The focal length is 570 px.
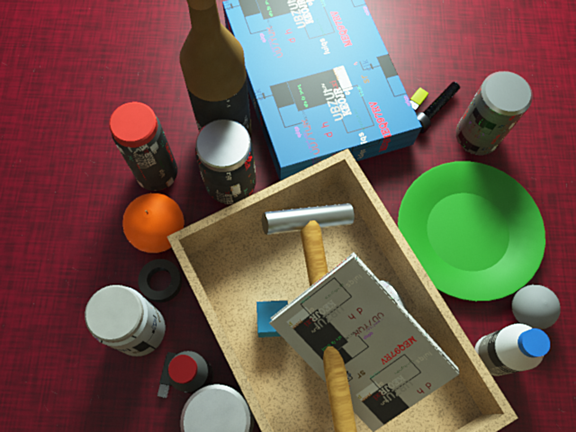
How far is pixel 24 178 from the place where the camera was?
0.809m

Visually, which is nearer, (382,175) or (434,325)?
(434,325)

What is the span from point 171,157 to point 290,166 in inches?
6.30

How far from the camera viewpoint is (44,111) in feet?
2.777

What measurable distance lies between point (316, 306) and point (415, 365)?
0.132 m

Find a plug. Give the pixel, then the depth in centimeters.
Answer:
(164, 379), 70.7 centimeters

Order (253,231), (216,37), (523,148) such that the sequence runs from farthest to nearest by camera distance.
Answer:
(523,148)
(253,231)
(216,37)

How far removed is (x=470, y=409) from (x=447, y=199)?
28.1 cm

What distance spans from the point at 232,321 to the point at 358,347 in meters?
0.181

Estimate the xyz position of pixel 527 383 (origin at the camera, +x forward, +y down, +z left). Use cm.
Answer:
(72.3, 21.4, -30.6)

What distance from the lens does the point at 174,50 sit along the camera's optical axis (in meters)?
0.886

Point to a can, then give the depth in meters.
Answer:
(493,112), 0.727 meters

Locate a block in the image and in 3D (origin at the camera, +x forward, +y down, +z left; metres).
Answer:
(265,316), at (0.705, 0.125, 0.027)

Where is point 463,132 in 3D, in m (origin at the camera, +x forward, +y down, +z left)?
(0.810, -0.119, -0.250)

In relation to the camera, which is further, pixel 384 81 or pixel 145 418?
pixel 384 81

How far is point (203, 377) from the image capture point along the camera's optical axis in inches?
25.37

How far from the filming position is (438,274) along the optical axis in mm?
758

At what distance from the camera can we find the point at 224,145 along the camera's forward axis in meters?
0.697

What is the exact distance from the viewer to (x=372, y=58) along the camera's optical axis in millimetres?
822

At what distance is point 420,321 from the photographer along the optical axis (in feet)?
2.445
